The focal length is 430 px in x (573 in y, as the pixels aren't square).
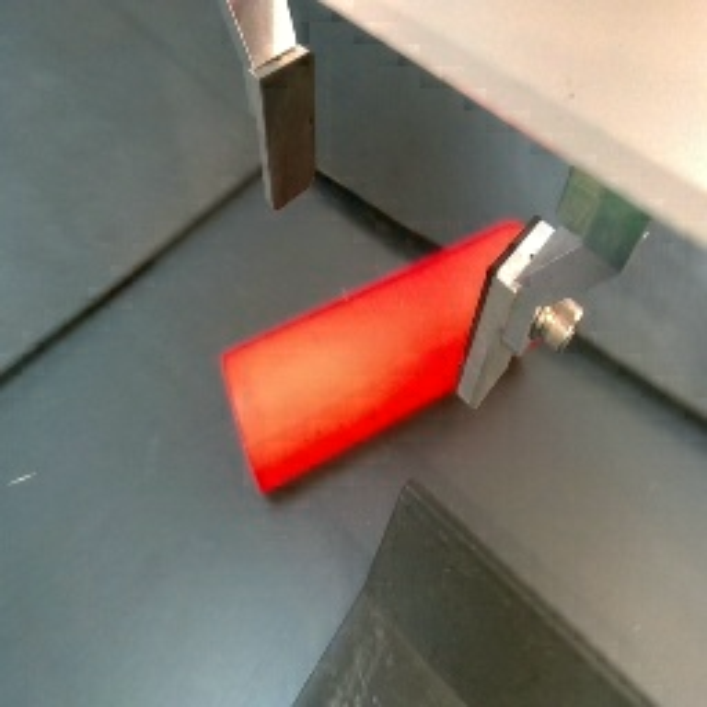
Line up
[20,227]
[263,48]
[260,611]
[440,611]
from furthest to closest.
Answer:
[20,227] → [260,611] → [440,611] → [263,48]

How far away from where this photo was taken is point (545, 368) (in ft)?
0.760

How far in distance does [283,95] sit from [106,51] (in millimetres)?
199

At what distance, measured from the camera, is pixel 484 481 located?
0.201 meters

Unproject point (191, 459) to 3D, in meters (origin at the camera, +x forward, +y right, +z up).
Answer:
(0.214, -0.076, -0.038)

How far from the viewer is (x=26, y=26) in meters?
0.244

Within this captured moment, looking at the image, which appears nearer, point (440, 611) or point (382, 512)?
point (440, 611)

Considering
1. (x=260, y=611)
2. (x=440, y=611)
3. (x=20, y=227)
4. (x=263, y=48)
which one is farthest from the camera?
(x=20, y=227)

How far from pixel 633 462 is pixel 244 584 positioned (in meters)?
0.184

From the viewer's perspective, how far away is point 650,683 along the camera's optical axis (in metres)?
0.159

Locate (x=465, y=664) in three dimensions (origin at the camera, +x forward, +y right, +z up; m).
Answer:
(0.153, 0.043, -0.082)

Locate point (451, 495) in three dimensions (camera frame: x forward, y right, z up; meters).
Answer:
(0.199, 0.049, -0.048)

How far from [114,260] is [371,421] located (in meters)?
0.185

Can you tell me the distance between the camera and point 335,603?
0.584 feet

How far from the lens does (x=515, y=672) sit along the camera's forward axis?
143mm

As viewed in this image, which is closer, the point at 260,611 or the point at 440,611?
the point at 440,611

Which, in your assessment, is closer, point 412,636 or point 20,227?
point 412,636

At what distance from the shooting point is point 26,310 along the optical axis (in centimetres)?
24.2

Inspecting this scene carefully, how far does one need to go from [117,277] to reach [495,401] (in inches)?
9.08

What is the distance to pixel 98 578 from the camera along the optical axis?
0.187 m

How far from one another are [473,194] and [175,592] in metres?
0.222

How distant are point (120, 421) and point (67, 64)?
0.539ft

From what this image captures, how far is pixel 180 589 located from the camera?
0.601 ft
